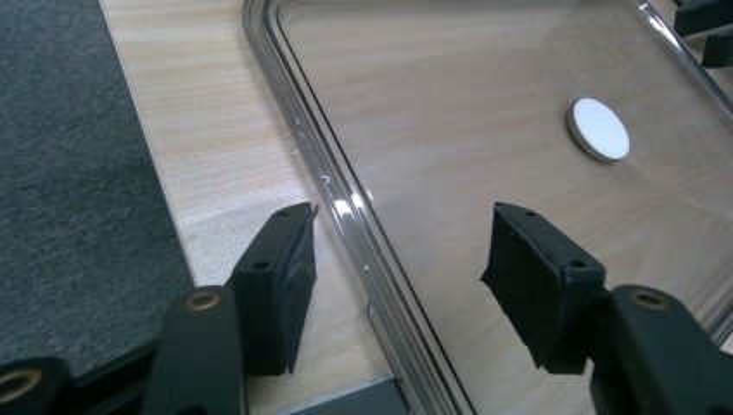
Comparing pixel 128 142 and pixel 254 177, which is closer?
pixel 254 177

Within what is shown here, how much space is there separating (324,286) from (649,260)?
5.85 inches

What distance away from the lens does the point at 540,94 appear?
0.187 m

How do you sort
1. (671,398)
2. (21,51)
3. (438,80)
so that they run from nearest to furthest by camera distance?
1. (671,398)
2. (438,80)
3. (21,51)

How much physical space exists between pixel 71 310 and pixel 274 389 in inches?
27.65

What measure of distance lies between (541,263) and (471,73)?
12.4 cm

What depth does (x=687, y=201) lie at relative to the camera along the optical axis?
196mm

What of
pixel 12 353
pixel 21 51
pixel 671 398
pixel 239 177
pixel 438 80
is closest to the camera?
pixel 671 398

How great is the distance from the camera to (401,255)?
0.394ft

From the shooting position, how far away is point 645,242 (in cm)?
16.8

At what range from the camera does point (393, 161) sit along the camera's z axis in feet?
0.442

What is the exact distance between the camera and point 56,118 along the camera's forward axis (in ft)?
2.342

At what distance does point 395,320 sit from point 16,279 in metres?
0.758

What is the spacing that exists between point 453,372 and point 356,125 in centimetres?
8.7

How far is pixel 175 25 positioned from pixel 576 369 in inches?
5.94

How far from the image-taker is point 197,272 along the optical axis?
0.098 m

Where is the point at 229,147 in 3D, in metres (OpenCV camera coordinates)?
(-0.042, -0.018, 0.115)

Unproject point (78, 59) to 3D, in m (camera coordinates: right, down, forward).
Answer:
(-0.602, -0.308, 0.775)

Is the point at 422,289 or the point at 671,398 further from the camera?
the point at 422,289

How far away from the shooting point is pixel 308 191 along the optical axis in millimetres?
118

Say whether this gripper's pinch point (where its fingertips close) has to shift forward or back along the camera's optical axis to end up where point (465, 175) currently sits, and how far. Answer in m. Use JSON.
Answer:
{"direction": "forward", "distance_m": 0.031}

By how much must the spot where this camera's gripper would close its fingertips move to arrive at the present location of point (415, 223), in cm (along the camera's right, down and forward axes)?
(0.7, -0.2, 1.4)

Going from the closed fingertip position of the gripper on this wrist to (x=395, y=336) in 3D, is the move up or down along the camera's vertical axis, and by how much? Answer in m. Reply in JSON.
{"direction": "down", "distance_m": 0.030}

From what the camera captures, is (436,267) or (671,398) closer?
(671,398)

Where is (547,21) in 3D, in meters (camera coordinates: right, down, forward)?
(0.107, -0.110, 0.221)

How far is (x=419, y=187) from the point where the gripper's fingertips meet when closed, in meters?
0.027

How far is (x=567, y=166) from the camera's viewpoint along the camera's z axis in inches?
6.73
